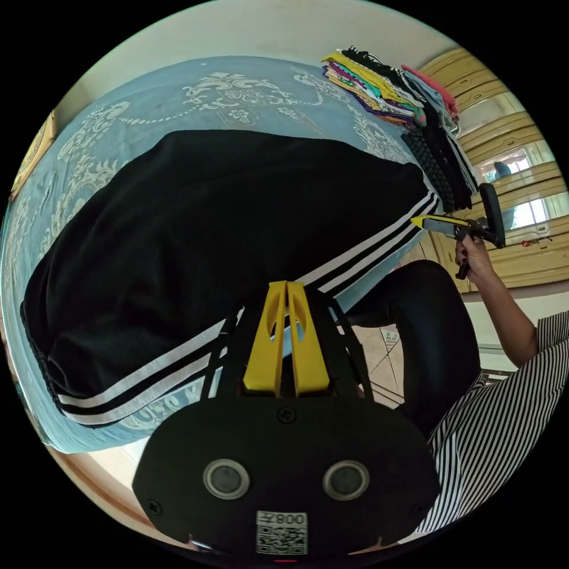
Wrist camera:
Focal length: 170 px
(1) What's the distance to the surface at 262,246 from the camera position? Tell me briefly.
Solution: It's roughly 220 mm from the lens.
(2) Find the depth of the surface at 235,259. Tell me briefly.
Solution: The surface at 235,259 sits about 208 mm away.
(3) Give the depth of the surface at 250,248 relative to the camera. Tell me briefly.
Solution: Around 215 mm.
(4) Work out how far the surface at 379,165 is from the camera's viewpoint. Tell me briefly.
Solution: I'd estimate 331 mm.
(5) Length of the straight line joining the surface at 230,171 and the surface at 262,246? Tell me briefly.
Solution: Roughly 137 mm.
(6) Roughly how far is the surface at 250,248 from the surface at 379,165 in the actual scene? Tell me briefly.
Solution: The distance is about 424 mm.
